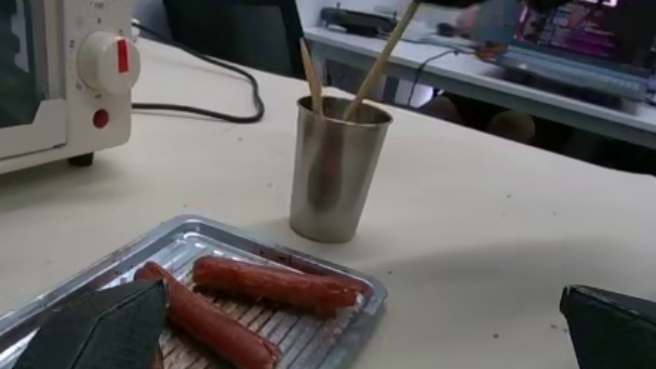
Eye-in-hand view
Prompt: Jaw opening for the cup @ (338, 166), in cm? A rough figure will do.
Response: 5 centimeters

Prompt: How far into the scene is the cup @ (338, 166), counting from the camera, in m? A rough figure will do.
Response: 0.37 meters

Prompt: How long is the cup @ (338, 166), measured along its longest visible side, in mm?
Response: 101 millimeters

